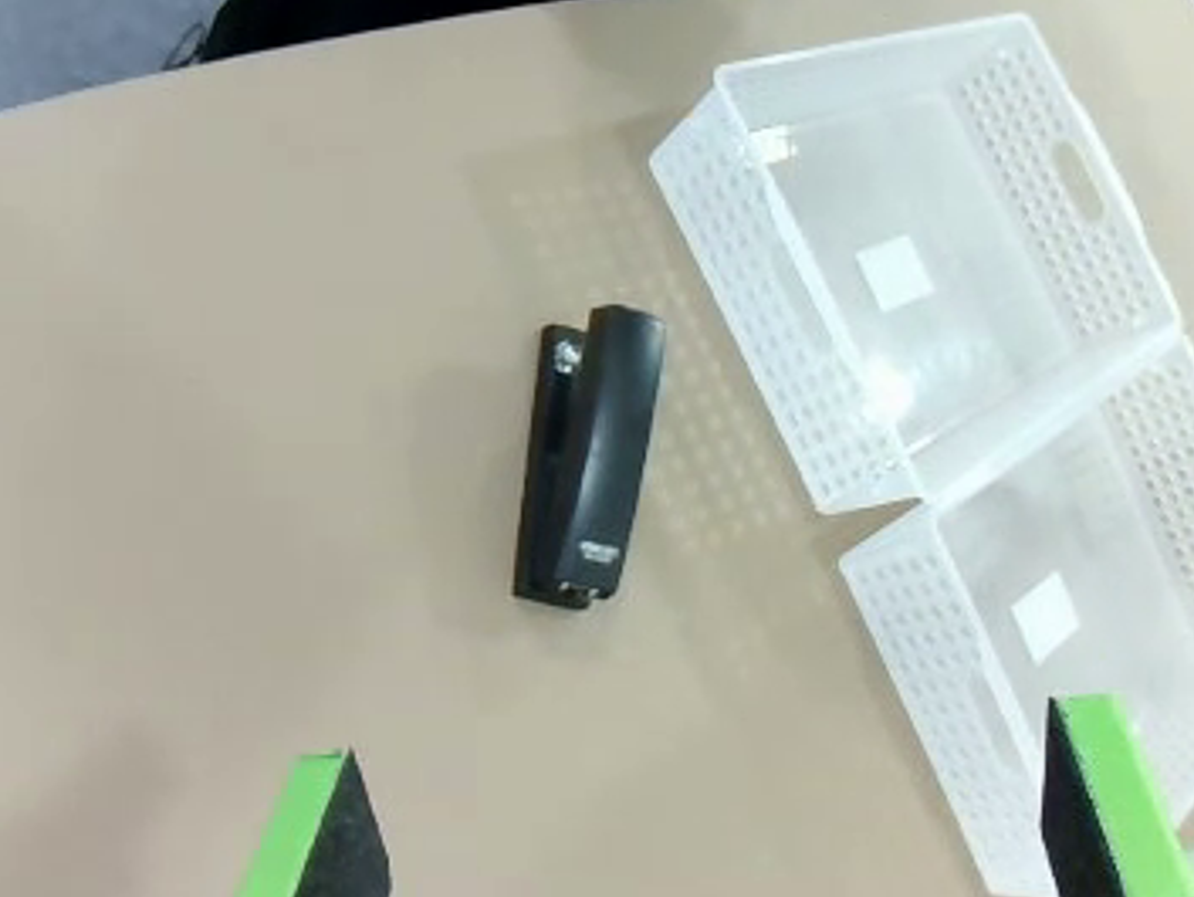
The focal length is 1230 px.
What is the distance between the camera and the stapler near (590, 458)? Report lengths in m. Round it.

Estimated at 0.46 meters.

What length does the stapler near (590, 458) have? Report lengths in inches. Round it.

Looks like 5 inches.

